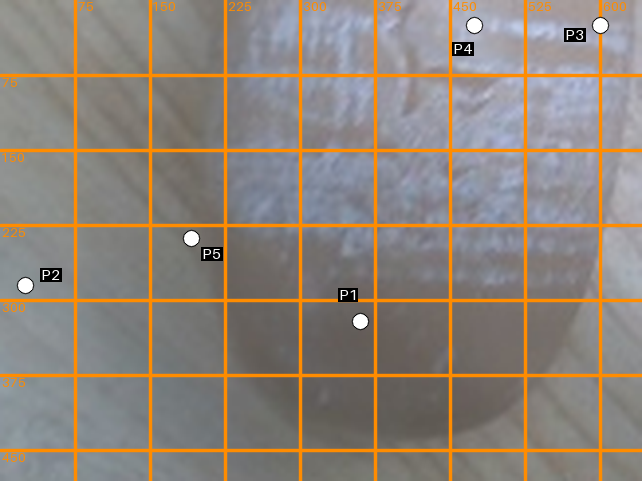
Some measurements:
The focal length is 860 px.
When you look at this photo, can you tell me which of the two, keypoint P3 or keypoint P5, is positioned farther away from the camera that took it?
Keypoint P5

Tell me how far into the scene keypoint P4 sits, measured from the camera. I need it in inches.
4.2 in

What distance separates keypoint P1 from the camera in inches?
4.5 in

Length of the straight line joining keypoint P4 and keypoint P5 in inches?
2.3 in

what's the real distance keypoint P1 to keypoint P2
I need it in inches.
2.4 in

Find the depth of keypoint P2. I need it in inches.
5.6 in

